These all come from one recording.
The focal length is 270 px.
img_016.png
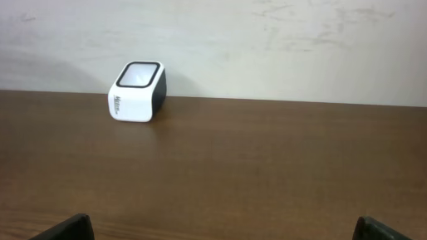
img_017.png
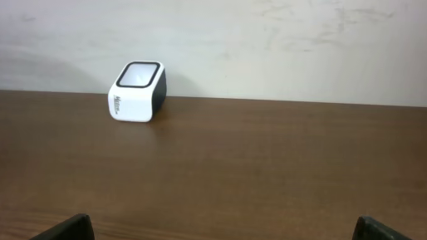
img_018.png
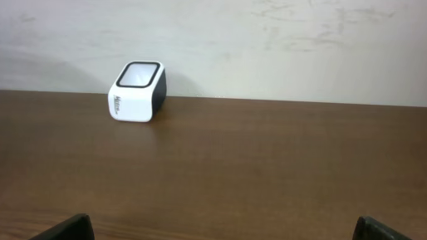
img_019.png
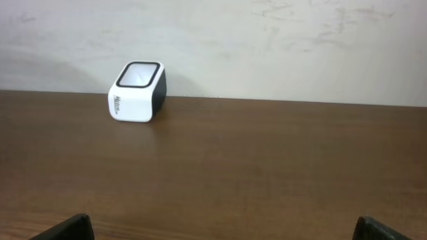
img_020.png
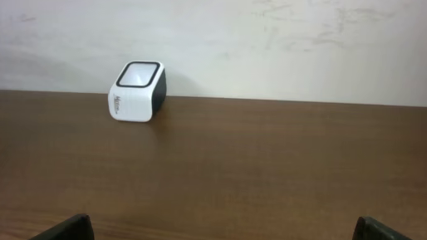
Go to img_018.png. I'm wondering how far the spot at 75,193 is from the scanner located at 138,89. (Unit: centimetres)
Approximately 22.8 cm.

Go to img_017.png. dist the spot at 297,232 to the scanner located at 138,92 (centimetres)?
Estimated: 37.2 cm.

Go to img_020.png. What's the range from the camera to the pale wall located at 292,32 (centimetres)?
It's 55.2 cm away.

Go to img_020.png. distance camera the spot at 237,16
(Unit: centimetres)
The depth is 55.7 cm.

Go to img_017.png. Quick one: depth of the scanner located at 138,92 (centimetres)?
The camera is 51.8 cm from the scanner located at 138,92.

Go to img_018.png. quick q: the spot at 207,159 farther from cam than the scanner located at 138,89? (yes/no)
No.

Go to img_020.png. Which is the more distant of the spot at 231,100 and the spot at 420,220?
The spot at 231,100 is the more distant one.

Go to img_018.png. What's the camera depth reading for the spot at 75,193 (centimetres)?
Around 35.8 cm.

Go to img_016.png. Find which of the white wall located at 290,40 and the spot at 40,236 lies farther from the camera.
The white wall located at 290,40.

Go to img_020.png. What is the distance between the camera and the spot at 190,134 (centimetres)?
Looks like 49.1 cm.

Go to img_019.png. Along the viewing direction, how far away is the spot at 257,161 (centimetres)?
41.1 cm, roughly.

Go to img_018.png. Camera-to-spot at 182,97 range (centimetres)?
I'd say 64.8 cm.

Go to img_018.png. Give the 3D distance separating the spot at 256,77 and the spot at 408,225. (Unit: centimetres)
Roughly 40.1 cm.

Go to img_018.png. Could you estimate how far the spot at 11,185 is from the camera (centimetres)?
Depth: 37.7 cm.

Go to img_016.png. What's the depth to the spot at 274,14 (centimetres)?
Estimated at 54.3 cm.

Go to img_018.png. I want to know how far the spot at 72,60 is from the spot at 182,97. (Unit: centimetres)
Around 27.8 cm, point to point.

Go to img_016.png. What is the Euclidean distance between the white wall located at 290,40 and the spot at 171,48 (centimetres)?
About 25.9 cm, straight-line.

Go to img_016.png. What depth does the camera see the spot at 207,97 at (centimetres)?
Depth: 64.5 cm.

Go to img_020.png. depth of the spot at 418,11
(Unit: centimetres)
About 50.0 cm.

